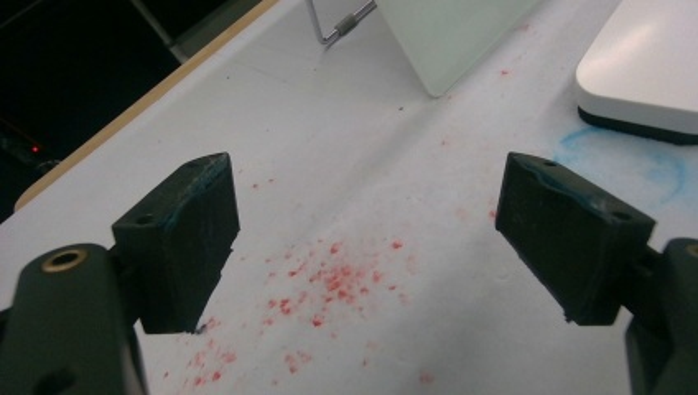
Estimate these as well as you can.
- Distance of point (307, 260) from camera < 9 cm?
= No.
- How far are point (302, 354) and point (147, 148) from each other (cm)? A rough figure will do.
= 26
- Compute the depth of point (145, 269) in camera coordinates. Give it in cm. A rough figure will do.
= 7
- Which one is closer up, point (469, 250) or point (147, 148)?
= point (469, 250)
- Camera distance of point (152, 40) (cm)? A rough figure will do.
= 150
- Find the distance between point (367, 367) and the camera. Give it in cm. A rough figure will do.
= 14
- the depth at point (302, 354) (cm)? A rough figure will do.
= 16
